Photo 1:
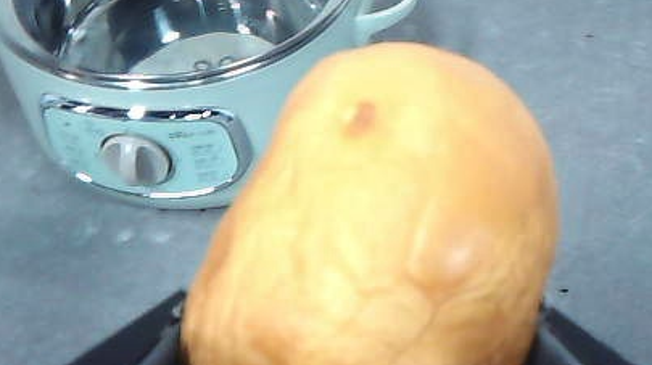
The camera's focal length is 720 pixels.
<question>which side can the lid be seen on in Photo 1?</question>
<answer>Left</answer>
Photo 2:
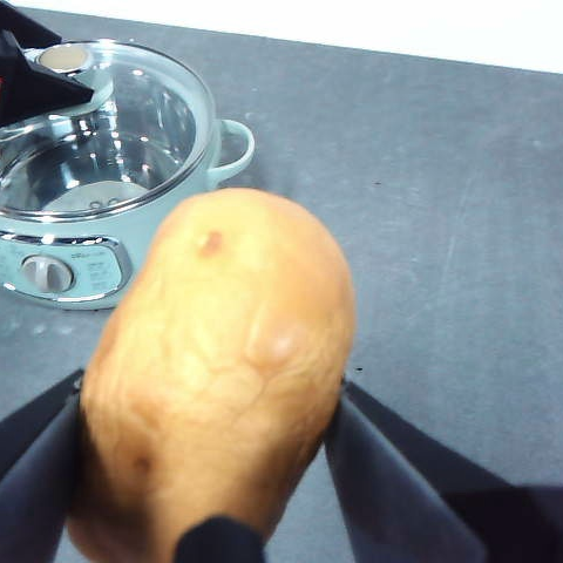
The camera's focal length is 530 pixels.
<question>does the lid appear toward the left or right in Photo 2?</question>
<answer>Left</answer>
